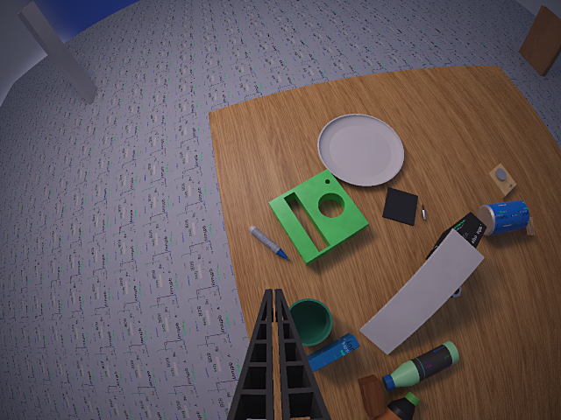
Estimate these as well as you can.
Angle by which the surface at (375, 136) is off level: 1 degree
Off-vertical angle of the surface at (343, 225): 90 degrees
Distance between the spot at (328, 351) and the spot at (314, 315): 8.5 cm
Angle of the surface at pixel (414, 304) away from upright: 58 degrees
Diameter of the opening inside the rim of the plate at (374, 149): 19.0 cm
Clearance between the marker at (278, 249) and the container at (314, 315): 8.1 cm
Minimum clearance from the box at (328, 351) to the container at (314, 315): 1.8 cm
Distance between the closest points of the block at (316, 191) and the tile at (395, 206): 4.3 cm
